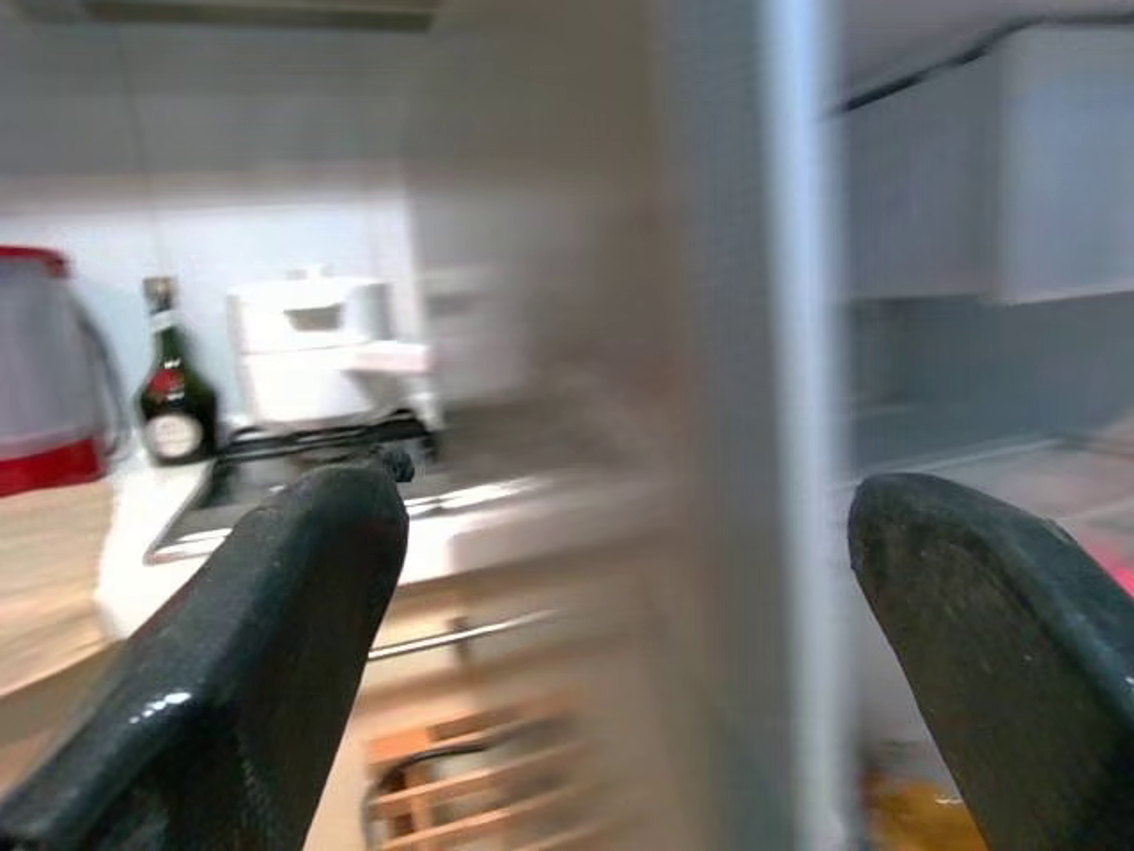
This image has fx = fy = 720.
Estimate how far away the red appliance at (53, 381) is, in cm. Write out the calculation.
Physical span: about 26.7 cm
Opposite edges: (53, 250), (53, 484)
Apparent span = 484 - 250 = 234 px
Distance from the camera = focal length * physical span / apparent span = 720 * 26.7 / 234 = 82.2 cm
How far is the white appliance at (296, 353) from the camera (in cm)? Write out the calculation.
Physical span: about 18.4 cm
Opposite edges: (238, 365), (390, 335)
Apparent span = sqrt((390 - 238)^2 + (365 - 335)^2) = 155 px
Distance from the camera = focal length * physical span / apparent span = 720 * 18.4 / 155 = 85.5 cm
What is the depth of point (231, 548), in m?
0.071
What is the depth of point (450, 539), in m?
0.591
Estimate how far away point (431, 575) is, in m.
0.592
